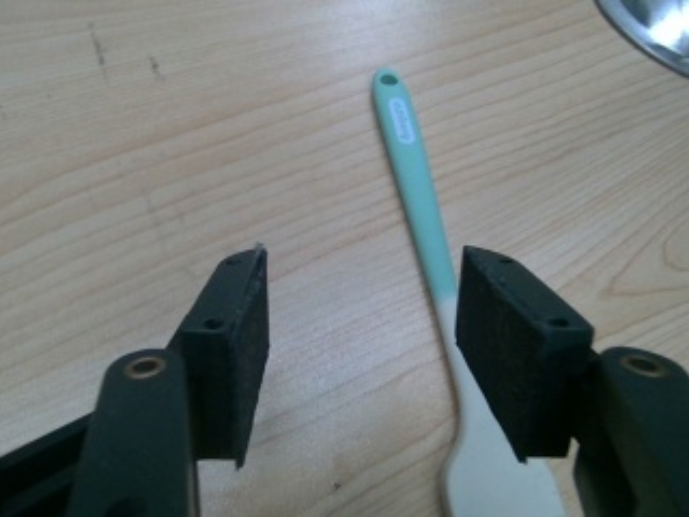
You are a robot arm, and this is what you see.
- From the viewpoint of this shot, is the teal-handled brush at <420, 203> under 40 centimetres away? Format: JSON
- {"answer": true}
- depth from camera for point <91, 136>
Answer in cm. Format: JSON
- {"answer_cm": 18.0}
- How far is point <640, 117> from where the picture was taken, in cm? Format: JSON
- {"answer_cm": 21.6}
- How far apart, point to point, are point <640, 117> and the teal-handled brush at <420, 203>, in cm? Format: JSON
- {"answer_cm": 12.1}
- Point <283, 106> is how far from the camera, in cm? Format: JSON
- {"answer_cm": 19.7}
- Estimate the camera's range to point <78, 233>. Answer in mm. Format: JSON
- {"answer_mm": 160}
